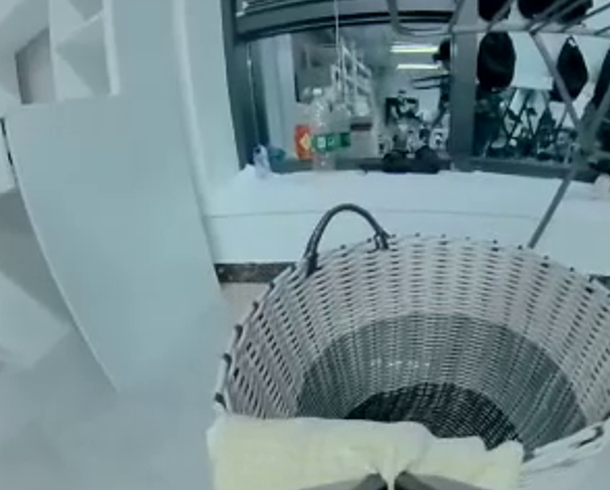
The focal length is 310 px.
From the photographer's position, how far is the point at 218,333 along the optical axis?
1055 millimetres

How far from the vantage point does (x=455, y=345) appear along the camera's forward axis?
0.462 metres

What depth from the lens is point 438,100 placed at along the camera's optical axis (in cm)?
124.9

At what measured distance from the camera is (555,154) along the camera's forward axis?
108.2cm

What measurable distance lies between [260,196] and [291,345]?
94.9cm

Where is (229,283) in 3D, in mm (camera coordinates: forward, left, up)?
(1369, 326, -158)

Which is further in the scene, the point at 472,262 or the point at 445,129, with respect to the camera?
the point at 445,129

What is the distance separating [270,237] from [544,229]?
991 millimetres

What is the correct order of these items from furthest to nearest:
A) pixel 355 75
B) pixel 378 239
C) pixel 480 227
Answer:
pixel 355 75 > pixel 480 227 > pixel 378 239

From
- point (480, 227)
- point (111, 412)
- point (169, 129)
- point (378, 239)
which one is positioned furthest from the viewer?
point (169, 129)

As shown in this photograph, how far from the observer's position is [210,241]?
4.340 ft

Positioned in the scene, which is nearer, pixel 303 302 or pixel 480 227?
pixel 303 302

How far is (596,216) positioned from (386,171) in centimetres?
80.4

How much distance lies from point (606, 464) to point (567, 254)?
74.1cm

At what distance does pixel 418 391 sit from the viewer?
47.7cm

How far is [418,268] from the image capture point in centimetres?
46.4

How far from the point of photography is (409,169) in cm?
120.6

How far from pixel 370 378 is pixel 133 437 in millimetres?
648

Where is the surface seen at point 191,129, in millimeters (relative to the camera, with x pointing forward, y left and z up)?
(1170, 415, 421)

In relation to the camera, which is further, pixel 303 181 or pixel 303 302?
pixel 303 181

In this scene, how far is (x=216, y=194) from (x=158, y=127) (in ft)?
1.162

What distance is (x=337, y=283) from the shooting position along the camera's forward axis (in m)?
0.427

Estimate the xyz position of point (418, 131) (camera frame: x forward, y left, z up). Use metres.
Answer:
(1.374, -0.490, 0.535)
